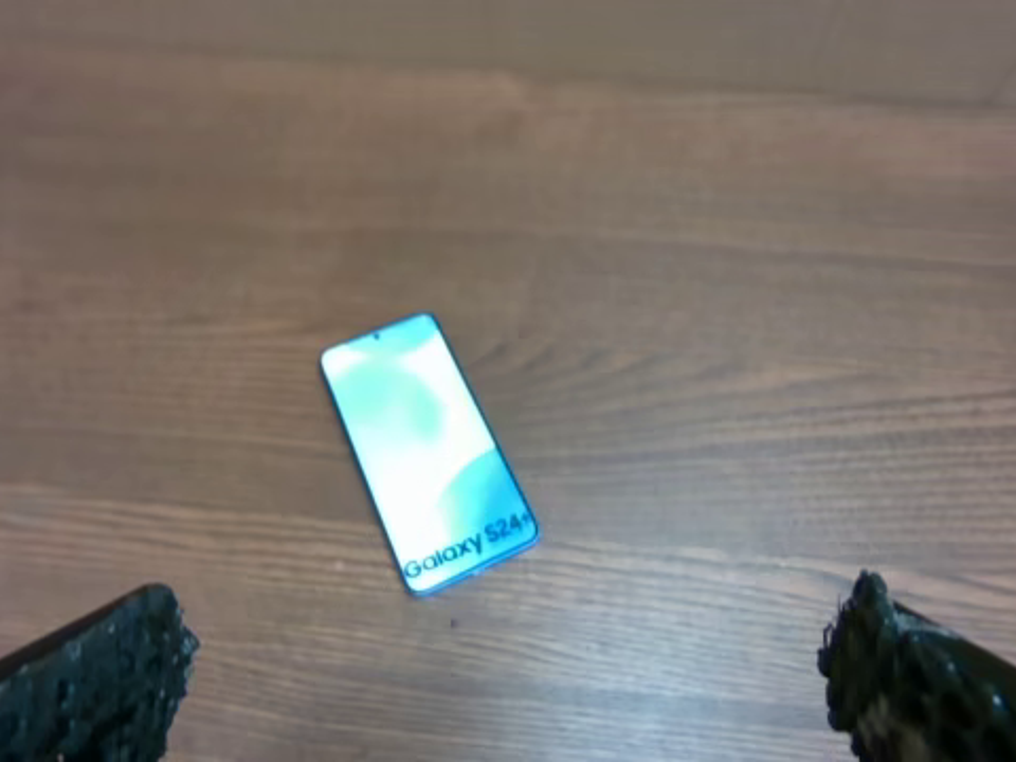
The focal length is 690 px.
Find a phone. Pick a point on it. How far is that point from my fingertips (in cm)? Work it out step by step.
Where the fingertips would meet: pixel (513, 625), depth ≈ 9.5 cm
Phone: pixel (460, 525), depth ≈ 36.1 cm
Ahead = object depth - fingertip depth = 36.1 - 9.5 = 26.6 cm
Right of the fingertips ≈ -3.1 cm
Down from the fingertips ≈ 4.2 cm
Distance = sqrt(ahead^2 + right^2 + down^2) = sqrt(26.6^2 + (-3.1)^2 + 4.2^2) = 27.1 cm
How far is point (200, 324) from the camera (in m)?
0.430
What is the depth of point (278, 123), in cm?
51.6
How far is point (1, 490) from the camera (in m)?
0.377
